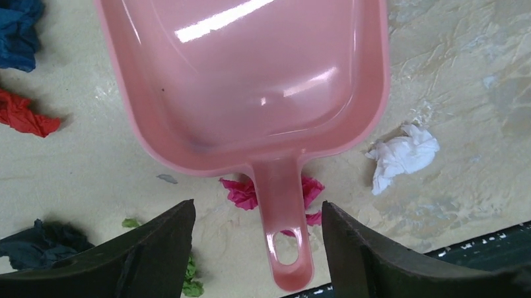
> Farther from the gripper's fingertips: the pink dustpan at pixel 253,76 or the red scrap at pixel 8,111?
The red scrap.
> Which side is the red scrap at pixel 8,111 on compared to the green scrap at pixel 193,290 in the image, right or left?
Left.
> Answer down or up: on screen, which way is the red scrap at pixel 8,111 from the green scrap at pixel 193,290?
Up.
